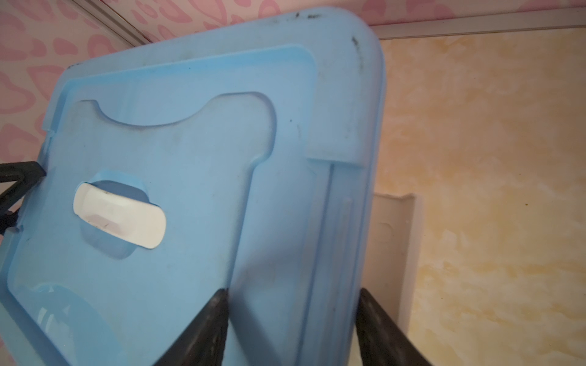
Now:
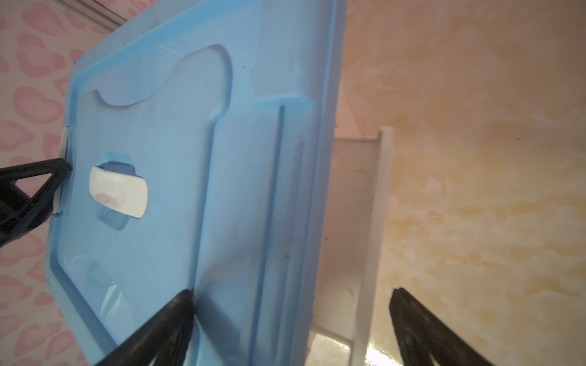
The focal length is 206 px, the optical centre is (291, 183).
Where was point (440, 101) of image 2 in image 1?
[456, 159]
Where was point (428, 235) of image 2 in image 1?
[443, 286]
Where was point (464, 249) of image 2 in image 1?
[479, 303]
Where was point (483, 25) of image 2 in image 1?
[494, 99]
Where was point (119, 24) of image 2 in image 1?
[117, 22]
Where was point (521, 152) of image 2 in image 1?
[529, 217]
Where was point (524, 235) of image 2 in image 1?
[533, 295]
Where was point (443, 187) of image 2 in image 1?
[458, 241]
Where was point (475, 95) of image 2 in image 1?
[488, 159]
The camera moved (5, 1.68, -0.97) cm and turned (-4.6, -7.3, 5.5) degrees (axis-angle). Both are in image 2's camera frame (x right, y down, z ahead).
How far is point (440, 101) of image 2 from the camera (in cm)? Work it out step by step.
In image 1: (456, 159)
Lens distortion: small
Corrected for the turn = (456, 159) rotated by (4.6, 7.3, -5.5) degrees = (503, 119)
Shift in x = 503 - 440 = 63 px
Pixels from centre = 503 - 291 = 212 px
Depth = (focal length * move right - pixels from centre * move ahead) / shift = (206 * 5 - 212 * (-0.97)) / 63 = (1030 - (-205.64)) / 63 = 1235.64 / 63 = 19.6 cm
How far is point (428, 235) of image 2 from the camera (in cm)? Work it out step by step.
In image 1: (443, 286)
Lens distortion: small, but non-square pixels can throw off triangulation
Depth ≈ 19.3 cm
